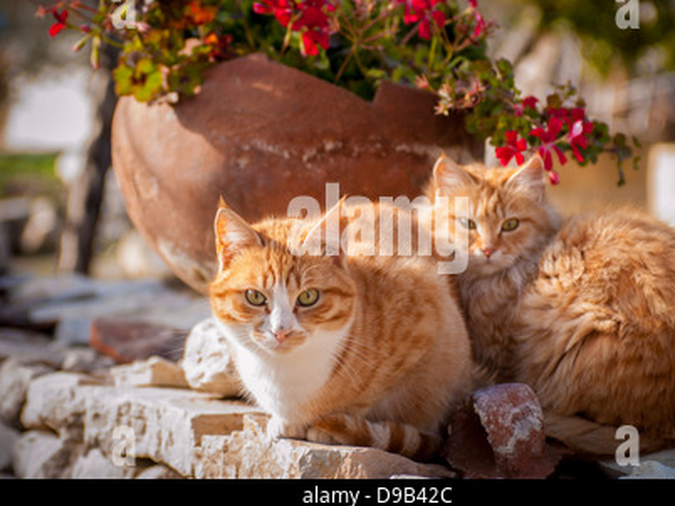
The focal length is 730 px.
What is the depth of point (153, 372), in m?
2.732
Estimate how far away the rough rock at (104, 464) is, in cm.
257.2
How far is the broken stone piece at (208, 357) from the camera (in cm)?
251.2
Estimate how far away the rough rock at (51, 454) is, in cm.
276.2
